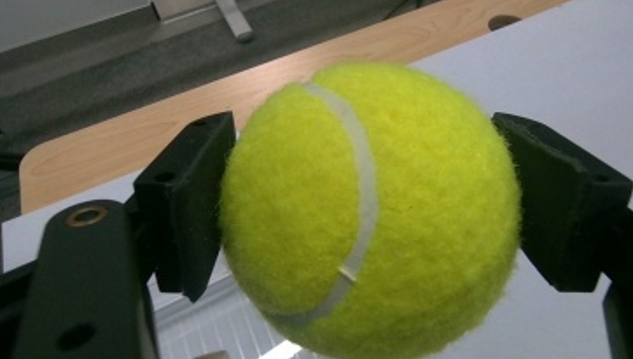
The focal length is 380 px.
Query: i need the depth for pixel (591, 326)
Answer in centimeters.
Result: 24.0 centimeters.
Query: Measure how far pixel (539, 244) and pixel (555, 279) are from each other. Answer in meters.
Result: Around 0.008 meters.
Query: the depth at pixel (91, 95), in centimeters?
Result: 138.8 centimeters.
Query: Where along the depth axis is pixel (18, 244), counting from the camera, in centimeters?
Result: It's about 30.9 centimeters away.
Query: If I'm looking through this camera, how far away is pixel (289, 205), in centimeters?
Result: Pixel (289, 205) sits about 7.7 centimeters away.
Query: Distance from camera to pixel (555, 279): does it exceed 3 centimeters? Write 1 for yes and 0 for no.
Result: 1
